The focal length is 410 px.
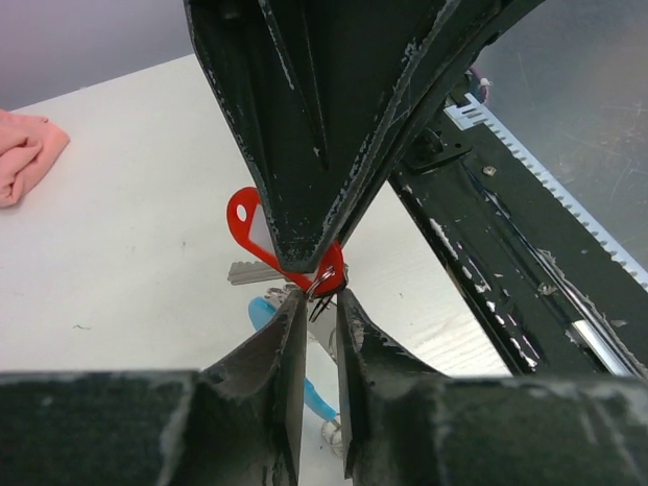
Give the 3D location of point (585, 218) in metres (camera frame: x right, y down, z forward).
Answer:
(0.229, -0.021, 0.351)

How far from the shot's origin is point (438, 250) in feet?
1.173

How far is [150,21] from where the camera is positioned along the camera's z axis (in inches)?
22.12

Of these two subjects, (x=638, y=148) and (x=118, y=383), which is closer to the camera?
(x=118, y=383)

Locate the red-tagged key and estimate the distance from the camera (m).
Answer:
[255, 231], 0.135 m

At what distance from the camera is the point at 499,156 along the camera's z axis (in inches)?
15.64

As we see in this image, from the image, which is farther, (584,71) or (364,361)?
(584,71)

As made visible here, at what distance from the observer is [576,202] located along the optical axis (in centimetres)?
36.1

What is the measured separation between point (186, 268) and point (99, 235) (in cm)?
10.8

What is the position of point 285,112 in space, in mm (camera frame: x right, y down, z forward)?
(-10, -34, 106)

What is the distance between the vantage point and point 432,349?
307 millimetres

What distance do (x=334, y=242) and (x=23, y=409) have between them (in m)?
0.094

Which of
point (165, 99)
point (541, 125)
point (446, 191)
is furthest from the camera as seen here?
point (165, 99)

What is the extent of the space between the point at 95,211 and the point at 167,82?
8.34 inches

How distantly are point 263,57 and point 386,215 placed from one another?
28.9cm

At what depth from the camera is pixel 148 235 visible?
39.7cm

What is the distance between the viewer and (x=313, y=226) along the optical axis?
0.115 metres

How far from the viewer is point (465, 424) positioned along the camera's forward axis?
3.1 centimetres
